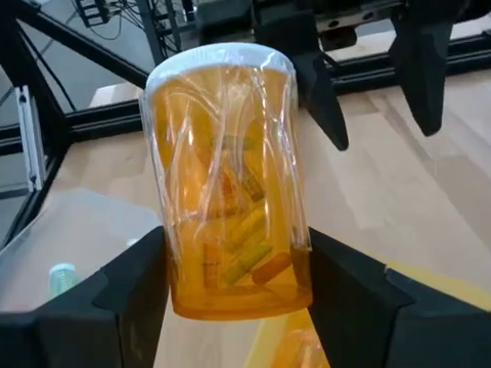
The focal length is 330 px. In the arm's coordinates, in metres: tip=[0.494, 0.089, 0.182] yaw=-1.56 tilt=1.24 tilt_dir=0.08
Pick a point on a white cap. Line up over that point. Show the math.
White cap: pixel (255, 55)
Where the gripper would land: (240, 239)
Offset right in the picture ≈ 0.013 m
Offset up in the picture ≈ 0.020 m
Picture right, in the arm's axes = (cos(yaw), sin(yaw)) = (cos(-1.56), sin(-1.56)) = (0.011, -1.000)
Picture up, in the arm's axes = (-sin(yaw), cos(yaw)) = (1.000, 0.011)
Move = offset right × picture right + offset up × picture up = 0.013 × (0.011, -1.000) + 0.020 × (1.000, 0.011) = (0.020, -0.013) m
New position = tip + move = (0.494, 0.089) + (0.020, -0.013) = (0.514, 0.076) m
Distance to move = √(0.020² + (-0.013)²) = 0.024 m
Lined up before the move (within 0.02 m)? 0.024 ≥ 0.02, so no
